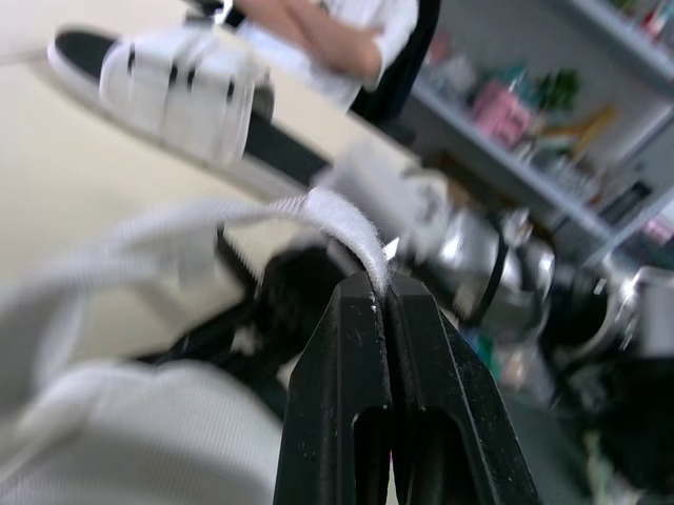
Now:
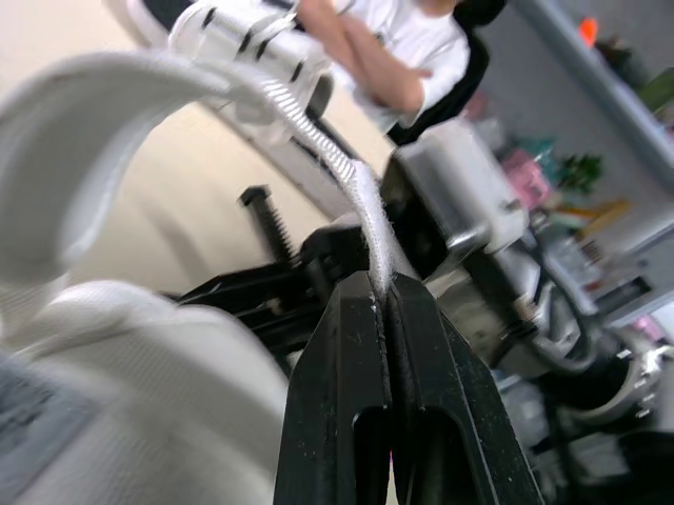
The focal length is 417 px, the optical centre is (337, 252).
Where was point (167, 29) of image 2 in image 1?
[96, 80]
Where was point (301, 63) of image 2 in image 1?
[232, 81]
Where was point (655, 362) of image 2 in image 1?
[634, 290]
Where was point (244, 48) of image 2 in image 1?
[174, 80]
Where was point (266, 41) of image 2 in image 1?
[193, 70]
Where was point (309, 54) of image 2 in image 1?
[238, 68]
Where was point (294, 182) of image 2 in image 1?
[258, 194]
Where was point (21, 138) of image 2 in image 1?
out of view
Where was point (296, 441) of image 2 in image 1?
on the gripper
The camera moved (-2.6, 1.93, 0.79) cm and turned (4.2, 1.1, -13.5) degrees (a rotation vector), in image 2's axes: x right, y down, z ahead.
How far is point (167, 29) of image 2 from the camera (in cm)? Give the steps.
Same point in image 1: (96, 80)
Lens distortion: small
With the camera's turn undone = (96, 80) rotated by (-4.2, -1.1, 13.5) degrees = (136, 62)
Disparity in y = 62 - 29 = 33 px
Pixels from centre = 62 - 252 = -190 px
Depth = (focal length × move down - pixels from centre × move ahead) / disparity = (417 × 1.93 - (-190) × 0.79) / 33 = (804.81 - (-150.1)) / 33 = 954.91 / 33 = 28.9 cm
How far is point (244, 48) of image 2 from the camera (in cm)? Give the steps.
Same point in image 1: (174, 80)
Lens distortion: small
With the camera's turn undone = (174, 80) rotated by (-4.2, -1.1, 13.5) degrees = (210, 81)
Disparity in x = 210 - 244 = -34 px
Pixels from centre = 210 - 337 = -127 px
Depth = (focal length × move right - pixels from centre × move ahead) / disparity = (417 × (-2.6) - (-127) × 0.79) / (-34) = (-1084.2 - (-100.33)) / (-34) = -983.87 / (-34) = 28.9 cm
